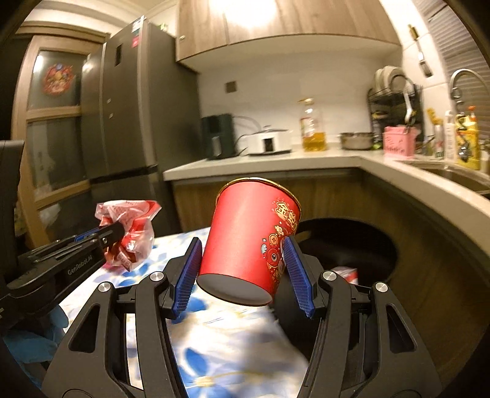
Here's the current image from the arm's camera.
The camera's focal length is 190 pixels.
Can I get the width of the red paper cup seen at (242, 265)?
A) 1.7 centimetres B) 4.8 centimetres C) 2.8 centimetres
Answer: B
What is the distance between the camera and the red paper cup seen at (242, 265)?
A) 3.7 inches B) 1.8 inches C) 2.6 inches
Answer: A
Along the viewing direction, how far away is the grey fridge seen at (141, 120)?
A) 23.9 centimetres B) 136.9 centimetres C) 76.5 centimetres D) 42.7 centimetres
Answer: C
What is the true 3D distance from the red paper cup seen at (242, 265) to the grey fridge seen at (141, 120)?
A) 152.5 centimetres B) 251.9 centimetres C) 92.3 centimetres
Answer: C
